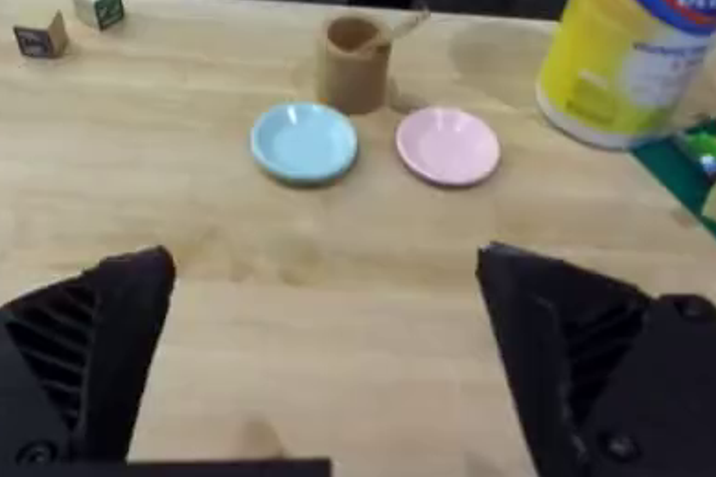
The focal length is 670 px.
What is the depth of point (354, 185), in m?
0.497
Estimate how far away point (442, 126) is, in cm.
52.9
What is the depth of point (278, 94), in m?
0.553
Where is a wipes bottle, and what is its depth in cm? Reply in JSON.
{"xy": [654, 11], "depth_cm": 43.9}
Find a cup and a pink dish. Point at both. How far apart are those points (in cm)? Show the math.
Cup: at (352, 61), depth ≈ 50.2 cm
Pink dish: at (448, 148), depth ≈ 51.7 cm
Gap in the image plane ≈ 9.7 cm
Depth gap = 51.7 − 50.2 = 1.5 cm
Straight-line distance = √(gap in the image plane² + depth gap²) = √(9.7² + 1.5²) = 9.8 cm
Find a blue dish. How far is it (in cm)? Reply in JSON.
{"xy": [304, 140], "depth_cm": 50.8}
